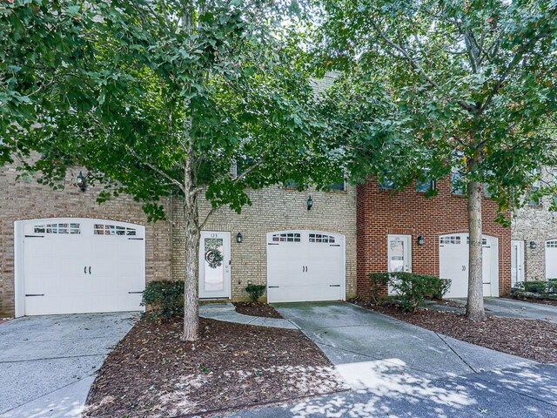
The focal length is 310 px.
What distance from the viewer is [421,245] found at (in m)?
9.81

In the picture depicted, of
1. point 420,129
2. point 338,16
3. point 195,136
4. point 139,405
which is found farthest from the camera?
point 338,16

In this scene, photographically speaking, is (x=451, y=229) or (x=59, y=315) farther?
(x=451, y=229)

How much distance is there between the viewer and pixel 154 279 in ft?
24.7

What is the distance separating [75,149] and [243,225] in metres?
4.75

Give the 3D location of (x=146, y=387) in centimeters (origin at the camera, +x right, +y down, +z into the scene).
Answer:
(-153, 207, 357)

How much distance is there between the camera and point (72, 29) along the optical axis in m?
2.77

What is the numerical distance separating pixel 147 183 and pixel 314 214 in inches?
206

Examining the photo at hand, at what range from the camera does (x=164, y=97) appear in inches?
170

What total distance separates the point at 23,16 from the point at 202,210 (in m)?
6.16

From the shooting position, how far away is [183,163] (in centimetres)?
524

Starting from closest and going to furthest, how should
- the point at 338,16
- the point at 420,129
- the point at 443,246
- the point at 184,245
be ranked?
1. the point at 420,129
2. the point at 338,16
3. the point at 184,245
4. the point at 443,246

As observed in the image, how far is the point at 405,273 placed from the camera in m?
7.85

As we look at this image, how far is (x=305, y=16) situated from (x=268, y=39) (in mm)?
1579

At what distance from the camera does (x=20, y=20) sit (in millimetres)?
2607

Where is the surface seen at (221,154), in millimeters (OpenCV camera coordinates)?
(-1119, -1068, 6031)

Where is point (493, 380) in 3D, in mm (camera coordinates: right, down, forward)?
(2802, 2245, 4012)

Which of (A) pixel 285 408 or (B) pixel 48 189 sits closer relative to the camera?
(A) pixel 285 408

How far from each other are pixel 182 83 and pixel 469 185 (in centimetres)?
653

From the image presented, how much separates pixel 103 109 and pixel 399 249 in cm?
901

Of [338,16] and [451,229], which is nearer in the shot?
[338,16]

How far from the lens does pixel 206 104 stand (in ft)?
10.4

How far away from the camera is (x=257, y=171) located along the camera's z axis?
566 cm
